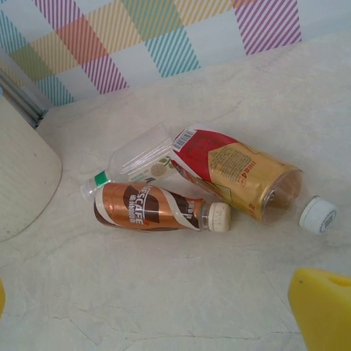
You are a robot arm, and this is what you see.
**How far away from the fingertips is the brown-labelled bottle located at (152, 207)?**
The separation between the fingertips and the brown-labelled bottle located at (152, 207) measures 236 millimeters.

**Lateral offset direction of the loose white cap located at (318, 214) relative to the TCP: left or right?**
Relative to the end effector, the loose white cap located at (318, 214) falls on the right.

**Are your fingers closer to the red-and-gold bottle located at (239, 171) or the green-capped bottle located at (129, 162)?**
Of the red-and-gold bottle located at (239, 171) and the green-capped bottle located at (129, 162), the one closer to the gripper's fingertips is the red-and-gold bottle.

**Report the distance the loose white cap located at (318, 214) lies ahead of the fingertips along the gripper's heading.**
Moving straight along its axis, the tool tip reaches the level of the loose white cap located at (318, 214) after 136 millimeters.

